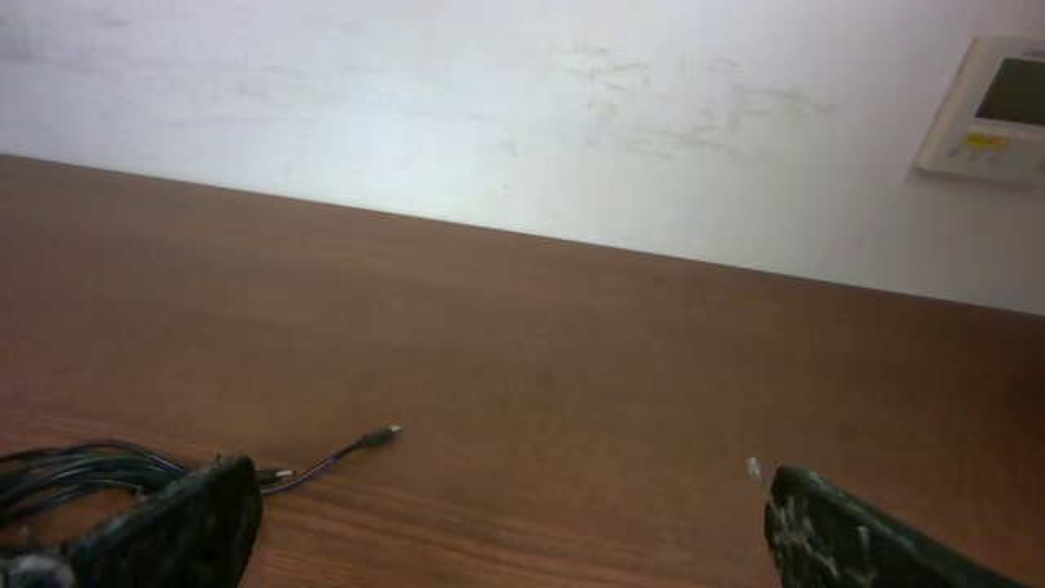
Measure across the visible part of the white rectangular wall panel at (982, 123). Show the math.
Actual span ≈ 13.6 cm
Opposite edges: (980, 178), (987, 36)
Span in the image = √((987 - 980)² + (178 - 36)²) = 142 px
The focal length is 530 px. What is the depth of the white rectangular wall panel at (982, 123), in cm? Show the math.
Distance from the camera = focal length · actual span / span in the image = 530 · 13.6 / 142 = 50.8 cm
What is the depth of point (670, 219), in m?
0.605
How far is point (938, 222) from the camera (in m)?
0.570
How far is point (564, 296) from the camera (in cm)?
51.0
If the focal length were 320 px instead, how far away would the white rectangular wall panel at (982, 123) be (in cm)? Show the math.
Distance from the camera = focal length · actual span / span in the image = 320 · 13.6 / 142 = 30.6 cm
